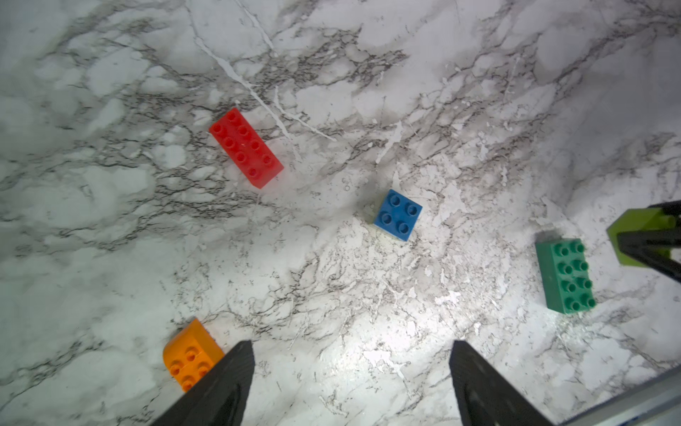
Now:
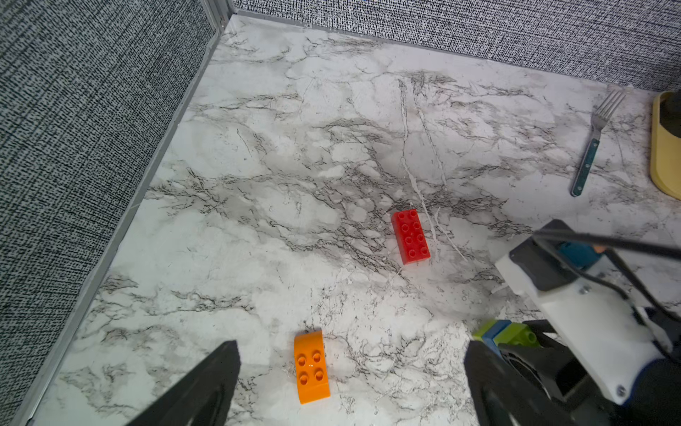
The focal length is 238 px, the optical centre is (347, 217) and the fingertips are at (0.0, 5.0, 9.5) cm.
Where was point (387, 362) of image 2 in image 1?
[286, 306]
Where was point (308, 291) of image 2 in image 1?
[159, 286]
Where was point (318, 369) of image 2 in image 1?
[200, 364]
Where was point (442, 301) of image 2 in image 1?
[322, 206]
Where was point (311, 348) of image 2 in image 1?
[182, 349]
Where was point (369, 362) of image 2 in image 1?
[266, 318]
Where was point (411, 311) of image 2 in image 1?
[291, 238]
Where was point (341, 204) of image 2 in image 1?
[143, 155]
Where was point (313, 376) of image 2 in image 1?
[197, 374]
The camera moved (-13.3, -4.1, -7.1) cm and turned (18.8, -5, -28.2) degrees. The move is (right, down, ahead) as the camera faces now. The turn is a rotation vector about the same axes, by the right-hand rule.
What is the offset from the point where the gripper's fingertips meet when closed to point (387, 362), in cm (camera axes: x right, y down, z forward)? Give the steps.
In image 1: (286, 306)
Lens distortion: small
Corrected for the turn = (286, 306) rotated by (-18.8, 5, 28.2) degrees = (239, 359)
Parallax in x = 239 - 387 = -148 px
Pixels from centre = 239 - 347 = -108 px
Depth = (focal length * move right - pixels from centre * move ahead) / parallax = (238 * (-13.3) - (-108) * (-7.1)) / (-148) = (-3165.4 - 766.8) / (-148) = -3932.2 / (-148) = 26.6 cm
Right of the camera ~ 4.4 cm
Down from the camera ~ 15.2 cm
Offset = (right, down, depth) - fingertips = (4.4, 15.2, 26.6) - (0.0, 5.0, 9.5) = (4.4, 10.2, 17.1) cm
Would the fingertips close on that exact spot? no
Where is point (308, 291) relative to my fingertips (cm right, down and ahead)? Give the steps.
In image 1: (159, 286)
Lens distortion: small
Corrected for the turn = (159, 286) rotated by (-18.8, 5, 28.2) degrees = (147, 269)
Parallax in x = 147 - 308 = -161 px
Pixels from centre = 147 - 347 = -200 px
Depth = (focal length * move right - pixels from centre * move ahead) / parallax = (238 * (-13.3) - (-200) * (-7.1)) / (-161) = (-3165.4 - 1420) / (-161) = -4585.4 / (-161) = 28.5 cm
Right of the camera ~ -4.7 cm
Down from the camera ~ 8.3 cm
Offset = (right, down, depth) - fingertips = (-4.7, 8.3, 28.5) - (0.0, 5.0, 9.5) = (-4.7, 3.3, 19.0) cm
Would the fingertips close on that exact spot? no
